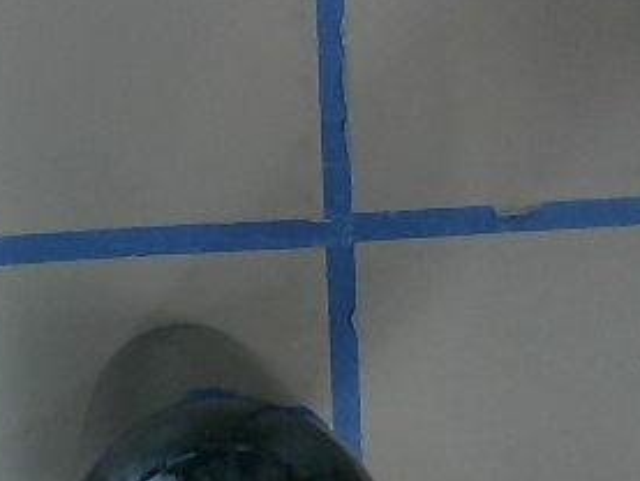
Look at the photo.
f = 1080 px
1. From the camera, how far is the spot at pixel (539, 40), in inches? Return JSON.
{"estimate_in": 14.9}
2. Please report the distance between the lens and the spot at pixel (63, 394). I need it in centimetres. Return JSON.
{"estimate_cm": 36.1}
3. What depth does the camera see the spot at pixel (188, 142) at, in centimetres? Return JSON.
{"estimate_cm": 36.2}
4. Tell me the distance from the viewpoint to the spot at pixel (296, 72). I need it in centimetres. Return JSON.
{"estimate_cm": 36.6}
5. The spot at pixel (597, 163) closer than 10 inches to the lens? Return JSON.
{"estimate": false}
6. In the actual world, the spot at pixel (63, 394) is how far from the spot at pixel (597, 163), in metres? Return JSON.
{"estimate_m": 0.201}
